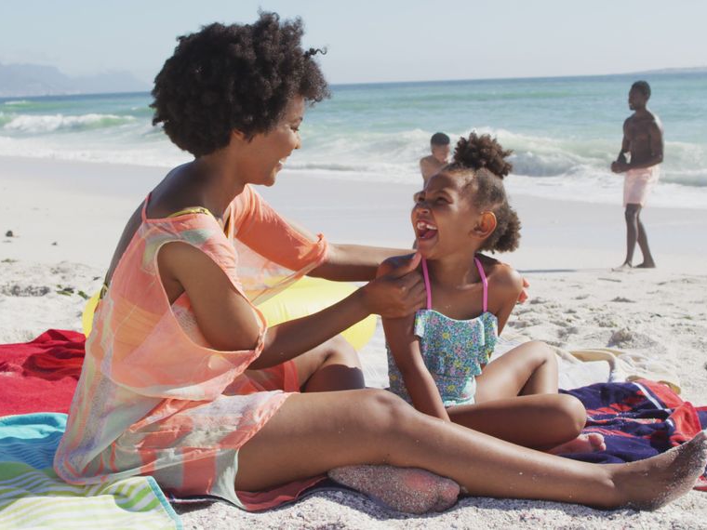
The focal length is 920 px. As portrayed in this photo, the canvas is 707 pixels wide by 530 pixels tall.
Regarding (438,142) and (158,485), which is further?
(438,142)

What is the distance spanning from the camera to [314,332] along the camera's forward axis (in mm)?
2808

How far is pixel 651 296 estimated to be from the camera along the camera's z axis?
6562mm

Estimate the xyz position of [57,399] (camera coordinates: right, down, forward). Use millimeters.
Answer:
(-1265, 574, 3866)

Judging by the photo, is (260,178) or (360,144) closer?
(260,178)

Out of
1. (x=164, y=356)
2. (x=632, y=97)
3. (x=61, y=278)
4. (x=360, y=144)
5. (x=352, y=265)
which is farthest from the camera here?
(x=360, y=144)

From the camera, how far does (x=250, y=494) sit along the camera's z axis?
2.71 m

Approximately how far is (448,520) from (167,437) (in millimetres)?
831

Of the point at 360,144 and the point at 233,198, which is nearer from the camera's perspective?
the point at 233,198

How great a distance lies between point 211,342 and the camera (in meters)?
2.59

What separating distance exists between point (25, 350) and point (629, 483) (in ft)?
10.1

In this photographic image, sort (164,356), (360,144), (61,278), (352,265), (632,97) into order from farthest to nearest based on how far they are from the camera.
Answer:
(360,144), (632,97), (61,278), (352,265), (164,356)

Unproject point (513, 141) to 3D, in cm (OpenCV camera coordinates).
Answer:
(340, -261, 1954)

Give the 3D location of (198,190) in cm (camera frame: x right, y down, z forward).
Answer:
(-45, -22, 262)

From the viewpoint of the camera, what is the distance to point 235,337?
2574mm

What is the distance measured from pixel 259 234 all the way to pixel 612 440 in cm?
145

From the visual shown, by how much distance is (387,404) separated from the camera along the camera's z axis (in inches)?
103

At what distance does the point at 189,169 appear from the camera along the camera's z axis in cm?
271

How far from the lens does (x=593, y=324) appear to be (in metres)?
5.46

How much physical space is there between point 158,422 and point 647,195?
21.5 feet

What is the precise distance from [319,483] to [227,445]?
341 mm

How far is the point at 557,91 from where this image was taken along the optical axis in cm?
3720

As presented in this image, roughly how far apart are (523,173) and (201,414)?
13.9 m
